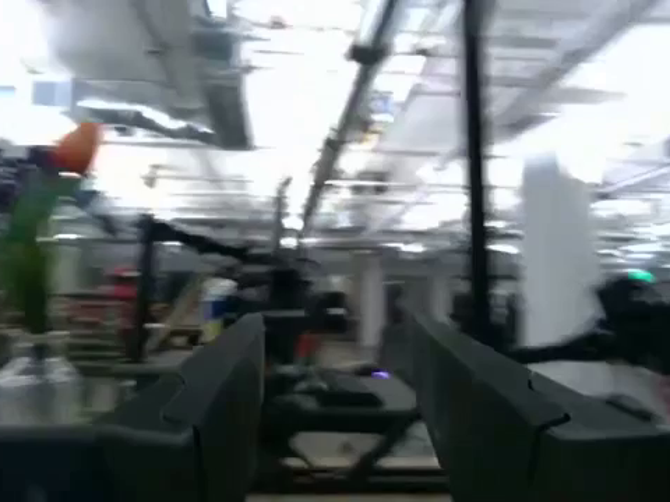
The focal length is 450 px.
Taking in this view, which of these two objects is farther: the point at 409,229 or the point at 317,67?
the point at 409,229

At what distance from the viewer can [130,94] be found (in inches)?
150.90

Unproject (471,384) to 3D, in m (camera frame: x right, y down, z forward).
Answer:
(0.023, 0.022, 0.078)

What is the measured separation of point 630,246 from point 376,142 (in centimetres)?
274.6

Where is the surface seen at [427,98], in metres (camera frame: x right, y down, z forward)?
(0.835, -1.392, 4.205)

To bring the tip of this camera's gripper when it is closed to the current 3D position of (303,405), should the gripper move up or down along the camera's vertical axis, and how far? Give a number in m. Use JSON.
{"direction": "down", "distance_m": 0.248}

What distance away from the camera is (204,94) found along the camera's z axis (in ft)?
12.579

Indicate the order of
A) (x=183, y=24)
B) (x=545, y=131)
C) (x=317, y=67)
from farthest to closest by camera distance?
(x=545, y=131), (x=317, y=67), (x=183, y=24)

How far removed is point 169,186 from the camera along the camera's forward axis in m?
4.430

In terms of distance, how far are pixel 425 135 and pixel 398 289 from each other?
5.146ft

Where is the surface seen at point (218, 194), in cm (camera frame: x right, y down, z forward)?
(-118.7, -57.2, 450.8)

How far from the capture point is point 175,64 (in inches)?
139.49

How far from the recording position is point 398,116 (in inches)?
170.72

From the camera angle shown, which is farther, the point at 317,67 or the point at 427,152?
the point at 427,152

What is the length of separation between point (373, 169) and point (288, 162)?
89.7cm

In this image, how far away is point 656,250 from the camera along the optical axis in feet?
15.448

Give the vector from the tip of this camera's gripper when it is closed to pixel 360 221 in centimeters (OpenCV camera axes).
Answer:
(25.9, -33.4, 469.6)

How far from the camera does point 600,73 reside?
12.451 feet

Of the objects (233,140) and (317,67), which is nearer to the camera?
(317,67)

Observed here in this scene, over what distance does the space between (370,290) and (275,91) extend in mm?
2199

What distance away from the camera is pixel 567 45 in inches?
140.22

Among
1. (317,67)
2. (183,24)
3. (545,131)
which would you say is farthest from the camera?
(545,131)

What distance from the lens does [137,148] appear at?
4330 millimetres

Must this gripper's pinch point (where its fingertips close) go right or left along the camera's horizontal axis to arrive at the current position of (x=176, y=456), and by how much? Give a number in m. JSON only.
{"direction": "left", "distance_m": 0.019}

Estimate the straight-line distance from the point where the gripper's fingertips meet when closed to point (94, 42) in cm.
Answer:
405.3

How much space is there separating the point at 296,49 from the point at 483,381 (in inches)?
149.82

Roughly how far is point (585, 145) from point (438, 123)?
1.355 metres
